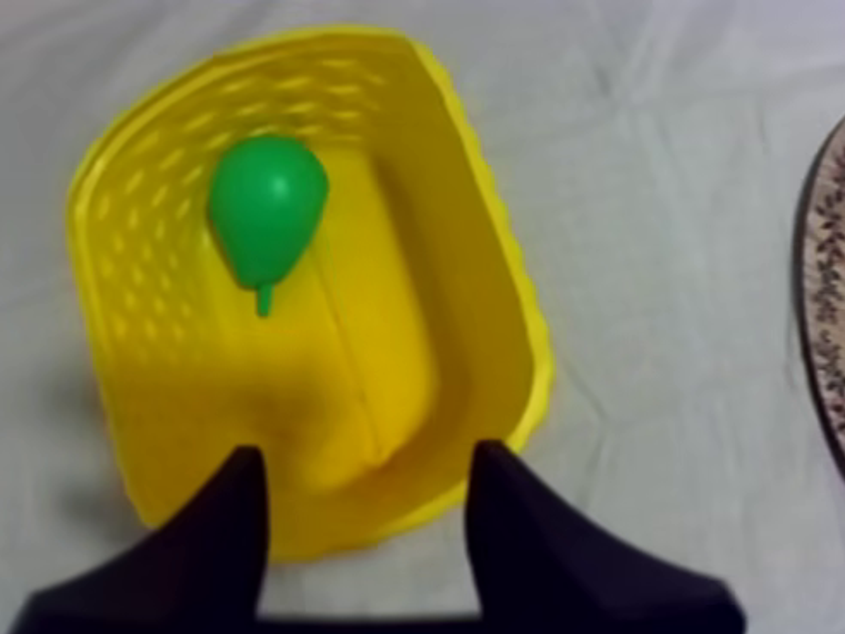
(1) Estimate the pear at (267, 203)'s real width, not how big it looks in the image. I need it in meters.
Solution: Just about 0.065 m.
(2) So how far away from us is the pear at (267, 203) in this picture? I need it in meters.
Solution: Depth: 0.353 m.
